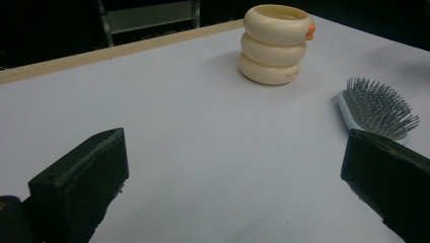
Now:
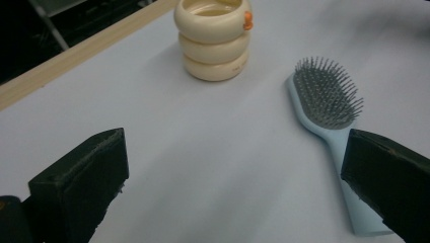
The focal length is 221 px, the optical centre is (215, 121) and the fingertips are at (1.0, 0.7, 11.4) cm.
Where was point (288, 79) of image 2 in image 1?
[337, 95]
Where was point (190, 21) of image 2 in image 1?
[259, 22]
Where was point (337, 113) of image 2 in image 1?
[389, 125]
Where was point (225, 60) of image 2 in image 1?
[281, 64]
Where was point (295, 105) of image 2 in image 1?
[344, 115]
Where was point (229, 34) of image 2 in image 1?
[291, 39]
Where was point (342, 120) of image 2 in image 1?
[395, 131]
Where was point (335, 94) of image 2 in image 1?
[387, 109]
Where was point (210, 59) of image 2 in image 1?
[267, 60]
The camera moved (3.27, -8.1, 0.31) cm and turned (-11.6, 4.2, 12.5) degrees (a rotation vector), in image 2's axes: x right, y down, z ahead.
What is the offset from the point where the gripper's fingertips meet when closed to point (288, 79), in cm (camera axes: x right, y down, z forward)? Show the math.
In image 1: (337, 95)
Lens distortion: small
Corrected for the turn = (337, 95) rotated by (11.6, -4.2, -12.5) degrees = (309, 25)
Parallax in y = 25 - 79 = -54 px
Pixels from centre = 25 - 121 = -96 px
Depth = (focal length * move down - pixels from centre * move ahead) / parallax = (221 * (-8.1) - (-96) * 0.31) / (-54) = (-1790.1 - (-29.76)) / (-54) = -1760.34 / (-54) = 32.6 cm
Right of the camera = (x - centre x) * depth / focal length = (288 - 215) * 32.6 / 221 = 10.8 cm
Down from the camera = (y - centre y) * depth / focal length = (79 - 121) * 32.6 / 221 = -6.2 cm
From the fingertips = (right, down, depth) - fingertips = (10.8, -6.2, 32.6) - (1.0, 0.7, 11.4) = (9.8, -6.9, 21.2) cm
Between the fingers? no
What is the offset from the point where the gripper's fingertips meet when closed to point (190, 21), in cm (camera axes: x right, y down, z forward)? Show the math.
In image 1: (259, 22)
Lens distortion: small
Corrected for the turn = (259, 22) rotated by (11.6, -4.2, -12.5) degrees = (217, -43)
Parallax in y = -43 - 21 = -64 px
Pixels from centre = -43 - 121 = -164 px
Depth = (focal length * move down - pixels from centre * move ahead) / parallax = (221 * (-8.1) - (-164) * 0.31) / (-64) = (-1790.1 - (-50.84)) / (-64) = -1739.26 / (-64) = 27.2 cm
Right of the camera = (x - centre x) * depth / focal length = (190 - 215) * 27.2 / 221 = -3.1 cm
Down from the camera = (y - centre y) * depth / focal length = (21 - 121) * 27.2 / 221 = -12.3 cm
From the fingertips = (right, down, depth) - fingertips = (-3.1, -12.3, 27.2) - (1.0, 0.7, 11.4) = (-4.1, -13.0, 15.8) cm
Between the fingers? no
